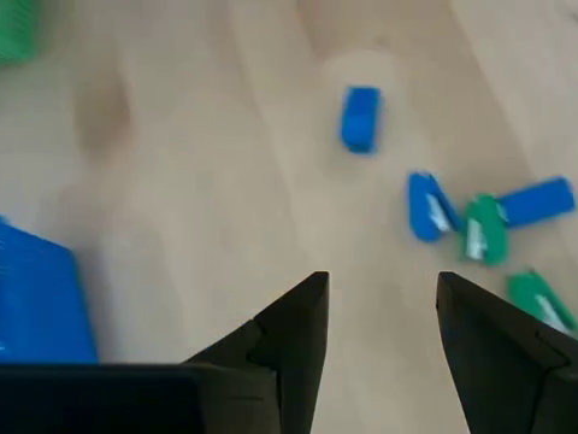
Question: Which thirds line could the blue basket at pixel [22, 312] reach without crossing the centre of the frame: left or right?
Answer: left

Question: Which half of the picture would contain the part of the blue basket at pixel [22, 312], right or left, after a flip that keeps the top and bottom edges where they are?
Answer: right

